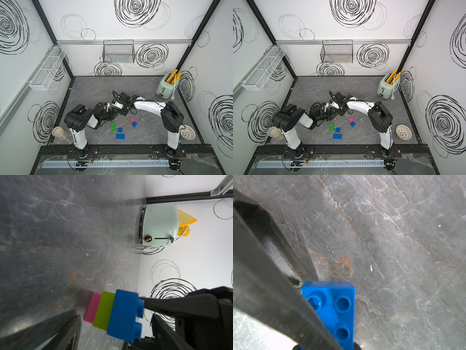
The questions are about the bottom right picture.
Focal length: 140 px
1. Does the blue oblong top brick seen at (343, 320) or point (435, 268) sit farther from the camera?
point (435, 268)
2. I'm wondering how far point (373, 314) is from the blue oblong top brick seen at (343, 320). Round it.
about 7 centimetres
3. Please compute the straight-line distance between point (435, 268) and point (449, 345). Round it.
about 8 centimetres
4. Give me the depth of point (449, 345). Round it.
about 16 centimetres
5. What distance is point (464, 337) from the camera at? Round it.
about 16 centimetres
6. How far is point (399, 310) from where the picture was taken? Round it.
about 15 centimetres
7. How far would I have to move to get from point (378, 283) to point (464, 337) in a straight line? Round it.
about 10 centimetres
